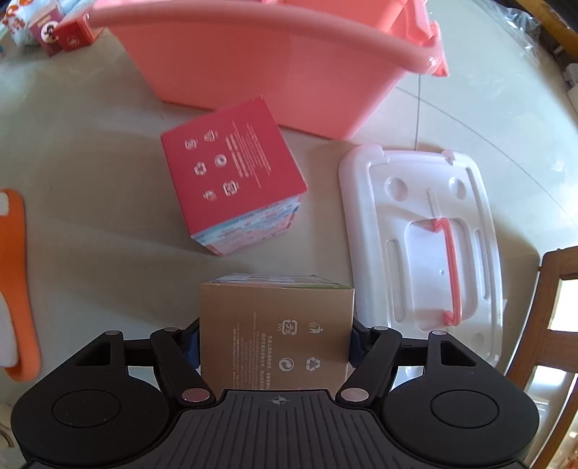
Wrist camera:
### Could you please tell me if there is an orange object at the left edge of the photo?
Yes, there is an orange object at the left edge.

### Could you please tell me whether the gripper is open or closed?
The gripper is closed around a brown box.

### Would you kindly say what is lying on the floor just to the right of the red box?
A white plastic lid-like panel with a red handle is lying to the right of the red box.

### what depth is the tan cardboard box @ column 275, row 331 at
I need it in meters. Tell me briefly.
0.10 m.

